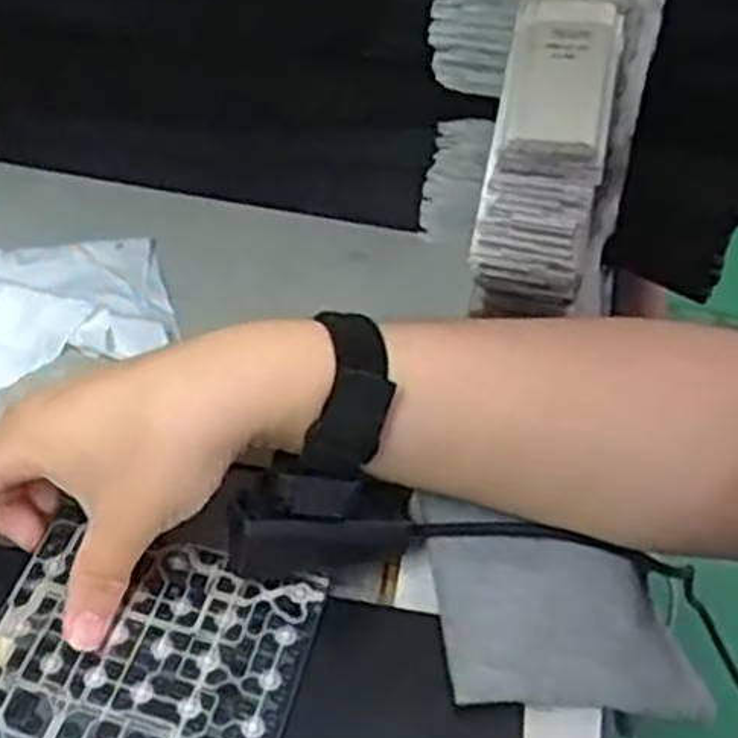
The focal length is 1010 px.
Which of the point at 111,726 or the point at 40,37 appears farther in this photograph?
the point at 40,37

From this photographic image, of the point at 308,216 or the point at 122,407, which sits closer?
the point at 122,407

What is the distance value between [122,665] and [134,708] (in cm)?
1.9

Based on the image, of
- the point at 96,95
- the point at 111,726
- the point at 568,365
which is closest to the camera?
the point at 111,726

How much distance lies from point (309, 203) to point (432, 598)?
274mm

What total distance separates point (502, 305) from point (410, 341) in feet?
0.325

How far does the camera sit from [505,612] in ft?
1.332

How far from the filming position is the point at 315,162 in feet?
1.893

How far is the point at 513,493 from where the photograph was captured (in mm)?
417

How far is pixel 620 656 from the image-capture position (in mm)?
405

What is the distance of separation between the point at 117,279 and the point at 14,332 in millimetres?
66

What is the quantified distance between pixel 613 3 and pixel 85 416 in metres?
0.277

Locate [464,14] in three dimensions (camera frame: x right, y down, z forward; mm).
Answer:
(44, -165, 466)

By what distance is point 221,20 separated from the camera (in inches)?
20.40

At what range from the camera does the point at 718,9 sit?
0.456m

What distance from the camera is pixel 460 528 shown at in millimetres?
435

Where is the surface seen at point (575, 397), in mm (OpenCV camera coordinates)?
(80, 10, 406)

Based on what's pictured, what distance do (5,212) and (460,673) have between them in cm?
43.0

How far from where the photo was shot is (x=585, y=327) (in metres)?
0.428

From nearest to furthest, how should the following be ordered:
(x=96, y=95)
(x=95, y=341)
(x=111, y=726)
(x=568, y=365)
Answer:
(x=111, y=726)
(x=568, y=365)
(x=95, y=341)
(x=96, y=95)

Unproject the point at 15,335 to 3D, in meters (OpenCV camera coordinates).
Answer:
(-0.184, -0.017, 0.512)

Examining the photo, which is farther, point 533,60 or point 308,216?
point 308,216

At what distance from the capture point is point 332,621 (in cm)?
40.9
